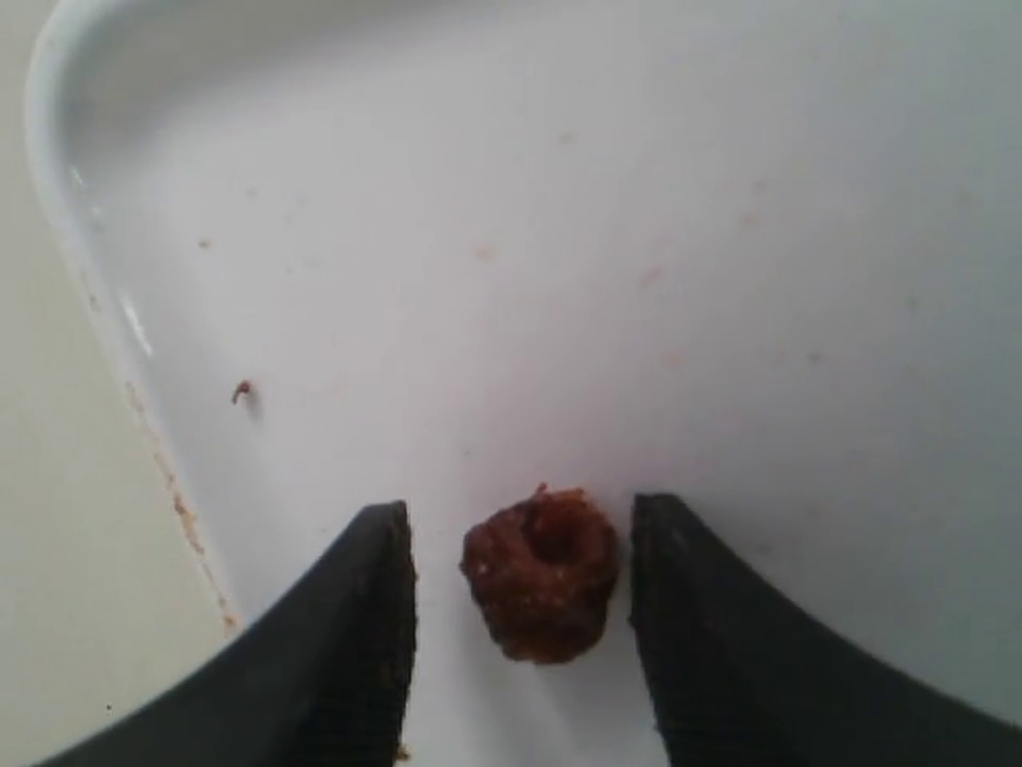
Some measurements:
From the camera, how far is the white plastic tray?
Roughly 106 mm
